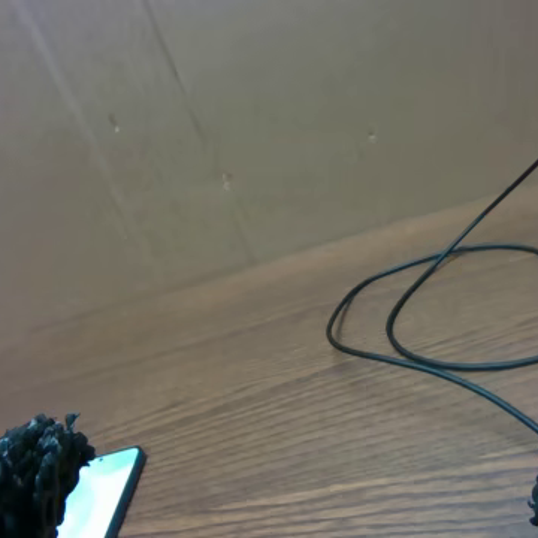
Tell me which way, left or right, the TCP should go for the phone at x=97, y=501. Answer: From what I can see, left.
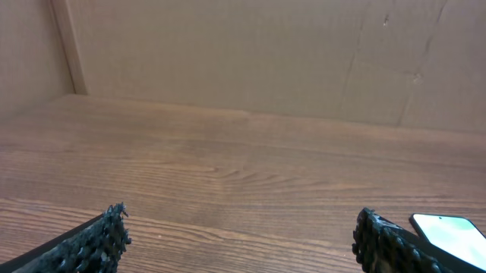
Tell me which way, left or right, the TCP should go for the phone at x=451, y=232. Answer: From what I can see, right.
